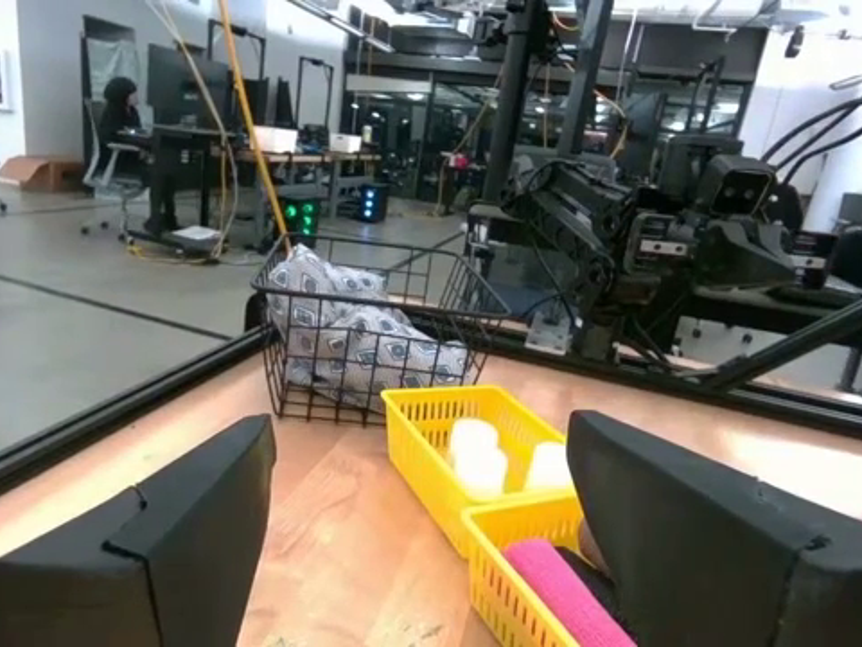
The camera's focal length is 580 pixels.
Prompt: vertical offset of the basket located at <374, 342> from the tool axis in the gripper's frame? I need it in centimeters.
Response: 12.7 down

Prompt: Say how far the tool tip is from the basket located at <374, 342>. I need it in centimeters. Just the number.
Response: 39.6

